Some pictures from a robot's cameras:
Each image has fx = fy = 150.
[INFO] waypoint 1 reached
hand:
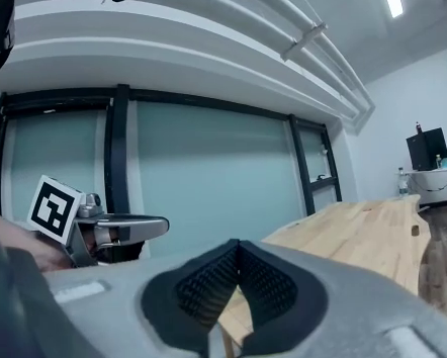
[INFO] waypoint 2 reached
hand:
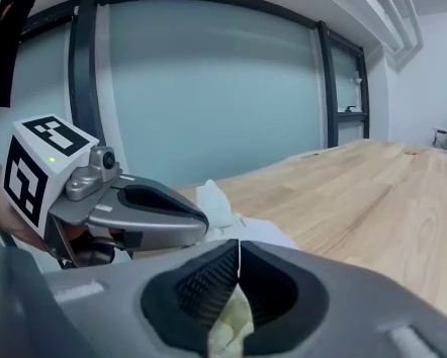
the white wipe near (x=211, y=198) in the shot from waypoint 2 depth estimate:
7 inches.
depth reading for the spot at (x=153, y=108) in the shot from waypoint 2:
29 inches.
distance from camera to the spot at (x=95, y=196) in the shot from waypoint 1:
8 inches.
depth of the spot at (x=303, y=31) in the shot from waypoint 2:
33 inches.
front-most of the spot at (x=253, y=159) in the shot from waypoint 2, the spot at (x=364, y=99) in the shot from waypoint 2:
The spot at (x=253, y=159) in the shot from waypoint 2.
